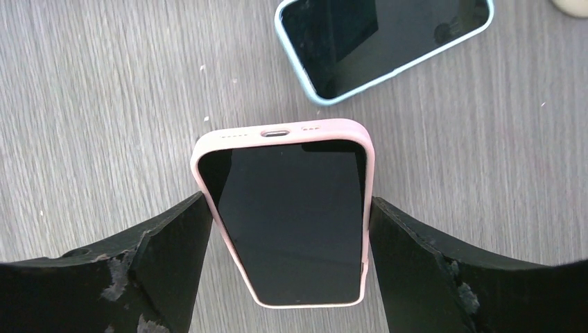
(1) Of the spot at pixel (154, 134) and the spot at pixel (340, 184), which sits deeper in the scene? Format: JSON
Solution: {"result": "spot at pixel (154, 134)"}
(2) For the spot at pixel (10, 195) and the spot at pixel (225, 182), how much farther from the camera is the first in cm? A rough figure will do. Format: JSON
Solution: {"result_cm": 7}
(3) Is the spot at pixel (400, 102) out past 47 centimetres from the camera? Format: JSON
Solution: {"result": false}
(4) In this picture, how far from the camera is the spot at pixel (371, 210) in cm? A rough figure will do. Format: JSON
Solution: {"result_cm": 14}
